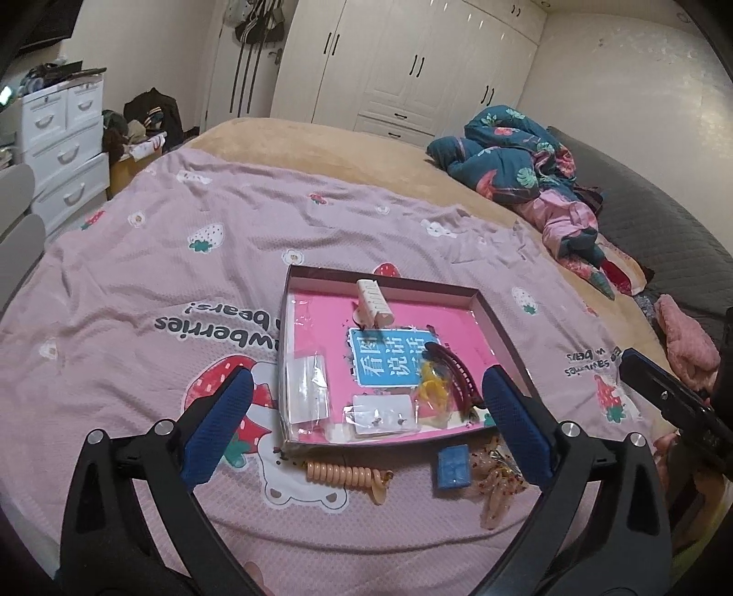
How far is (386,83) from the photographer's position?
6.734 feet

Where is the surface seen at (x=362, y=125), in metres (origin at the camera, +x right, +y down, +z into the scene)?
(-0.038, -1.555, 2.317)

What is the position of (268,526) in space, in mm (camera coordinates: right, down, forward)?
(-76, 183, 153)

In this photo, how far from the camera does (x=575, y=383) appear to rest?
0.37 metres

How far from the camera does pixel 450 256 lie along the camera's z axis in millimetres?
548

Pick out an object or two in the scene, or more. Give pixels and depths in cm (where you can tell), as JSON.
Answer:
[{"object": "coiled beige tie", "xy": [346, 477]}, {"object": "pink strawberry blanket", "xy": [183, 257], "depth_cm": 33.5}, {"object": "small blue box", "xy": [452, 466], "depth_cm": 21.6}, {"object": "shallow box", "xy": [500, 321]}, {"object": "dark red hair clip", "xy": [460, 384], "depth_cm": 29.9}]

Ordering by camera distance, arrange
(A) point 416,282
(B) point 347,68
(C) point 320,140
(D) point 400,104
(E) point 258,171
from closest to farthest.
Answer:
(A) point 416,282
(E) point 258,171
(C) point 320,140
(B) point 347,68
(D) point 400,104

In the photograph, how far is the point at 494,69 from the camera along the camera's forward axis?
1950 mm

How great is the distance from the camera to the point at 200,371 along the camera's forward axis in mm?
240

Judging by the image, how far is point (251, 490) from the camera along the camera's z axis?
0.566 ft

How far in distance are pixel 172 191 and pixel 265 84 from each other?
2.83 metres

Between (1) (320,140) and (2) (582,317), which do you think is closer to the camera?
(2) (582,317)

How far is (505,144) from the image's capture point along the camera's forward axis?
1.12m

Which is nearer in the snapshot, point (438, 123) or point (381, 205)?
point (381, 205)

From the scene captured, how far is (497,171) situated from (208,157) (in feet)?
3.77

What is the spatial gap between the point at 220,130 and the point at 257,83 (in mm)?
2122

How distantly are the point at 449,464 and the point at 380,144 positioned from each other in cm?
149.2

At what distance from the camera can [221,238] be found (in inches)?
15.19
